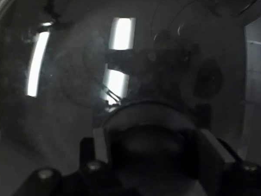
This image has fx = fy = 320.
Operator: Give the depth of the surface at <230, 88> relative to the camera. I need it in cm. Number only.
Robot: 22.3
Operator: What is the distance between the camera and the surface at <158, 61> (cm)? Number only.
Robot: 21.6
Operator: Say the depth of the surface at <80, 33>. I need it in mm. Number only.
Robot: 214
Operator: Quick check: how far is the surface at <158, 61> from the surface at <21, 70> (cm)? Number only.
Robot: 9.4
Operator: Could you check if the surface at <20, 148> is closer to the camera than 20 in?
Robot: Yes
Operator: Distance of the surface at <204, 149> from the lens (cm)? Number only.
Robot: 15.9
